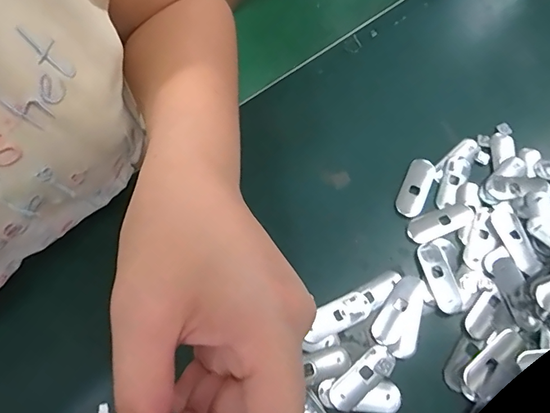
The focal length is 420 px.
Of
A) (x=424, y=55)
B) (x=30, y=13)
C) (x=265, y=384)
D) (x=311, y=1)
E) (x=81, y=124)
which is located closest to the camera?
(x=265, y=384)

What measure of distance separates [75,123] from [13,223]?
6.7 cm

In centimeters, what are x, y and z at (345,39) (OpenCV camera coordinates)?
(6.4, -15.1, 38.1)

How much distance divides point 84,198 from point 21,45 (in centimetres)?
10.2

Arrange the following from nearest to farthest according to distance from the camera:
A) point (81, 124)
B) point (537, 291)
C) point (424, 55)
point (81, 124) → point (537, 291) → point (424, 55)

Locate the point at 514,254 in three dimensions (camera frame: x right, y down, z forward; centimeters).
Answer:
(16.7, 3.3, 29.4)

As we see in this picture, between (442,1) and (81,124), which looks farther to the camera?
(442,1)

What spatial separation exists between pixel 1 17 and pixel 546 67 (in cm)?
40.1

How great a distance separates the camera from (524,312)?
27.8cm

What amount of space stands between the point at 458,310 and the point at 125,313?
23.0 cm

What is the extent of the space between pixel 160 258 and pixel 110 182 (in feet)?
0.496

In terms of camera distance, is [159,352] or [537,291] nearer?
[159,352]

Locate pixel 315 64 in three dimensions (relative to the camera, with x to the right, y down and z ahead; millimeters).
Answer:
(36, -125, 373)

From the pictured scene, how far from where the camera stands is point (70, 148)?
0.700 ft

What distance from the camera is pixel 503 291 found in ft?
0.935

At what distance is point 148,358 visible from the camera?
132 millimetres

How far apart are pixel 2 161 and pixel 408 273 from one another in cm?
24.9

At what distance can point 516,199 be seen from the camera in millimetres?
312

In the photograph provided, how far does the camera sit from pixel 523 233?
0.299 m

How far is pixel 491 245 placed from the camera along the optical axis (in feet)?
0.989

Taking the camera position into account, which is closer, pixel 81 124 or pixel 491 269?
pixel 81 124

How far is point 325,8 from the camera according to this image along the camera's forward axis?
4.335 ft

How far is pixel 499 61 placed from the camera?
0.374 meters
